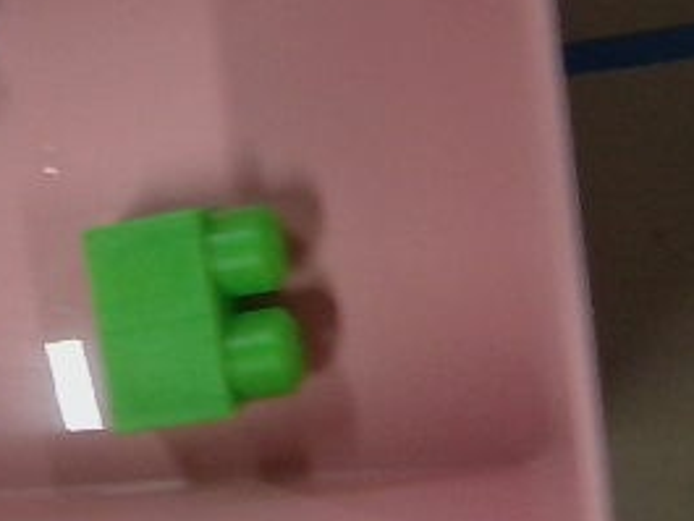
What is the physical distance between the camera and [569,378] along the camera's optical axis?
277 millimetres

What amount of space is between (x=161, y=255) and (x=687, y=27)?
0.168m

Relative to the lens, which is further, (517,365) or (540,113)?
(517,365)

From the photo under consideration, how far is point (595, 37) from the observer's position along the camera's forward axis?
37.2cm

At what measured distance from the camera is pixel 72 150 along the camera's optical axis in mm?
398

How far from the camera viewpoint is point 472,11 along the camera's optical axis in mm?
375

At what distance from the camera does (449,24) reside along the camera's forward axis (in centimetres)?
37.6

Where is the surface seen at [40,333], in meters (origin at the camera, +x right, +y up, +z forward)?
(-0.102, -0.025, 0.403)

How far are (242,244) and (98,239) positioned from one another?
0.044m

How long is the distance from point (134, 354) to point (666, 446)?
157mm

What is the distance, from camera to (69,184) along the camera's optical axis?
1.307 feet

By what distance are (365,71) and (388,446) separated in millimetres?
116

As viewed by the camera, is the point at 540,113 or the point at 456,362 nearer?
the point at 540,113

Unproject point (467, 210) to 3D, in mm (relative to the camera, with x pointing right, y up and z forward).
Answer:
(36, 15, 379)

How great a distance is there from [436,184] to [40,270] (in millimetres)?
134

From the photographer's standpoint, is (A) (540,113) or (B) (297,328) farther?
(B) (297,328)

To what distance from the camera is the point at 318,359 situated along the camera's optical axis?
38.9 cm

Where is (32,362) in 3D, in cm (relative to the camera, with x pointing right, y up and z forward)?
(-10.5, -3.5, 40.4)

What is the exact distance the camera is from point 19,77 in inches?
15.73

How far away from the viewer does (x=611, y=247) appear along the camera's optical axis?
14.75 inches

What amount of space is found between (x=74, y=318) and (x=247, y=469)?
75 millimetres
